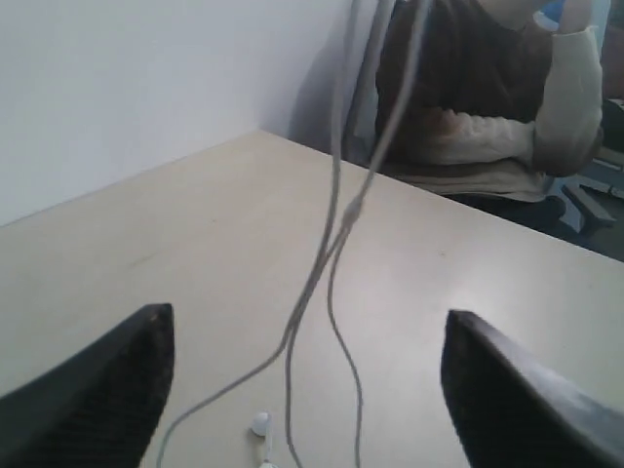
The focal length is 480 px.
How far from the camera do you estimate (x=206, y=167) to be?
28.98 inches

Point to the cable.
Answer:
(329, 225)

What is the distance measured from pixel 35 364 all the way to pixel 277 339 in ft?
0.635

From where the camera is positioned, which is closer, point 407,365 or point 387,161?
point 407,365

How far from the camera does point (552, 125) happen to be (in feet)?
3.185

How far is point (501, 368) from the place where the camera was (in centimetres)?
9.0

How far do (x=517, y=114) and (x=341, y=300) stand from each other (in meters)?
0.719

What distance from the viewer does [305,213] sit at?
26.39 inches

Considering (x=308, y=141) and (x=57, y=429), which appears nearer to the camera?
(x=57, y=429)

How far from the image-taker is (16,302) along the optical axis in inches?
16.62

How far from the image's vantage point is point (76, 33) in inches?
19.67

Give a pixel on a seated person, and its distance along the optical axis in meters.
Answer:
(487,97), 1.006 meters

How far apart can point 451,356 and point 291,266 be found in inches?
17.31

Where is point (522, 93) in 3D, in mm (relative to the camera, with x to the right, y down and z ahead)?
(445, -250, 1017)

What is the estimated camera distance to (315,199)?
71.3cm

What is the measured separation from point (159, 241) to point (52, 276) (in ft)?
0.376

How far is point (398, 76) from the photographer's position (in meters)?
1.008

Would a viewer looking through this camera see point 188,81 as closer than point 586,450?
No

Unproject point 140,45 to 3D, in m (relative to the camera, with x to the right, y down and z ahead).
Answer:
(-0.205, -0.201, 0.584)
